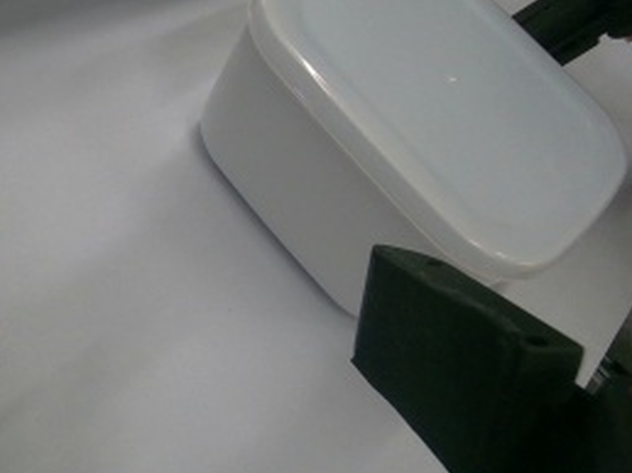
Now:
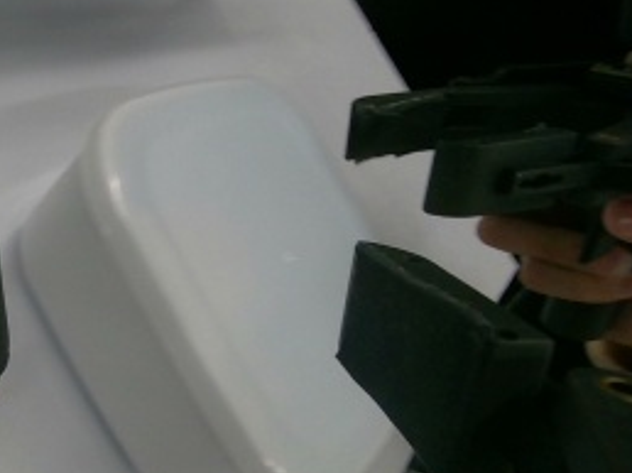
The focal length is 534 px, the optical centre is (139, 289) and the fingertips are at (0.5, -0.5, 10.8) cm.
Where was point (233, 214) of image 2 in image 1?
[389, 45]
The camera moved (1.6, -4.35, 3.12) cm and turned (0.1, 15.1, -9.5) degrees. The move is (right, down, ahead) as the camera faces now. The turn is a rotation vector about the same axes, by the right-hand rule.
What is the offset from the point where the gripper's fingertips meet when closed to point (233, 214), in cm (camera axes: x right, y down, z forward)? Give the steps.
Same point in image 1: (389, 45)
Lens distortion: small
Without the rotation = (389, 45) rotated by (-0.1, -15.1, 9.5) degrees = (266, 97)
Disparity in y = 97 - 214 = -117 px
Pixels from centre = 97 - 289 = -192 px
Depth = (focal length · move down - pixels from centre · move ahead) / disparity = (534 · (-4.35) - (-192) · 3.12) / (-117) = (-2322.9 - (-599.04)) / (-117) = -1723.86 / (-117) = 14.7 cm
Right of the camera = (x - centre x) · depth / focal length = (233 - 139) · 14.7 / 534 = 2.6 cm
Down from the camera = (y - centre y) · depth / focal length = (214 - 289) · 14.7 / 534 = -2.1 cm
From the fingertips = (right, down, depth) - fingertips = (2.6, -2.1, 14.7) - (0.5, -0.5, 10.8) = (2.1, -1.6, 3.9) cm
Is that point where the fingertips would close? no
